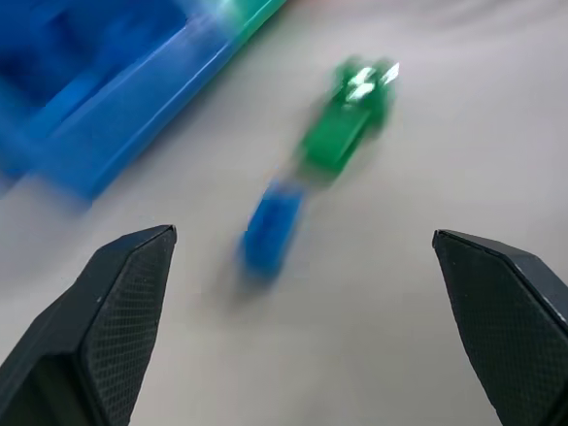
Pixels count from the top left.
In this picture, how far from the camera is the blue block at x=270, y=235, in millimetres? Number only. 153
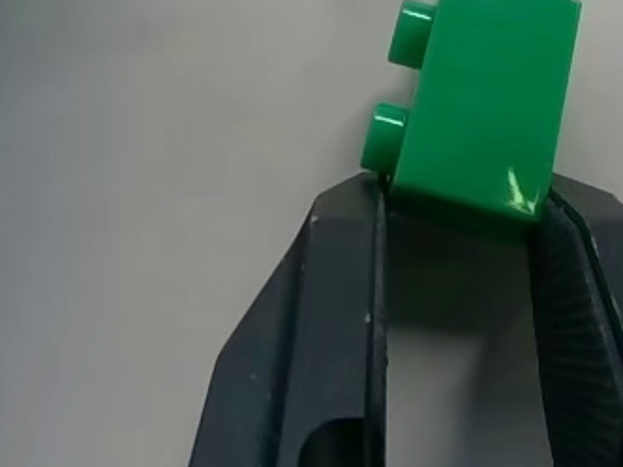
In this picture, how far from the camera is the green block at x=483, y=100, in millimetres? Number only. 87
